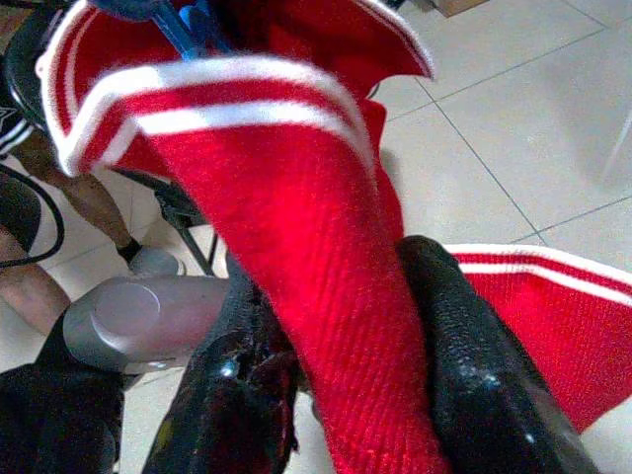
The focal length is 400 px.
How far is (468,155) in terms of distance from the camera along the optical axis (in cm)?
108.5

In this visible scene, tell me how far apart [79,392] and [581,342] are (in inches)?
13.56

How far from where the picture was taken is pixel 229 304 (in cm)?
6.9

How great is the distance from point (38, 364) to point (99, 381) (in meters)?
0.05

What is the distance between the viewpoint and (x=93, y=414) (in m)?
0.30

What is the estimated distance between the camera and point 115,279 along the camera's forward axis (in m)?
0.36

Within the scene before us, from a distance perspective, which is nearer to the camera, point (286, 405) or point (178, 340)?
point (286, 405)

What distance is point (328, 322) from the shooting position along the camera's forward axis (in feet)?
0.18

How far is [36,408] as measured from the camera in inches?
11.25

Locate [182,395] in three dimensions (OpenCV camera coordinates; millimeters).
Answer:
(-20, 25, 59)

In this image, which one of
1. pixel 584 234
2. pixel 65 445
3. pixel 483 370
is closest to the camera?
pixel 483 370

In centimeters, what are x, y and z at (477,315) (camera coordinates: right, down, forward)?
(2.5, 1.4, 6.2)

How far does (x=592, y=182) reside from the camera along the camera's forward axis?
933 mm

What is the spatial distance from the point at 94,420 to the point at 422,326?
330 mm

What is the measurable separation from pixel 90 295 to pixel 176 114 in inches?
13.93

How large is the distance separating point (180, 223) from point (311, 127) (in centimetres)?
78.3

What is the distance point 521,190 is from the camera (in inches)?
38.52

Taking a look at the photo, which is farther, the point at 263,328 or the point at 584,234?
the point at 584,234

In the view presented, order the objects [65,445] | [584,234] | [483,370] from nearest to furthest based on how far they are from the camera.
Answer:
[483,370]
[65,445]
[584,234]

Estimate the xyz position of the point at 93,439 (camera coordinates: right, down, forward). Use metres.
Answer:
(-0.166, 0.157, 0.291)

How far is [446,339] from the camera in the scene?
2.36 inches

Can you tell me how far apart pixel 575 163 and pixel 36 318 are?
1344 millimetres

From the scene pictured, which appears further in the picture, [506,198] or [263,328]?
[506,198]
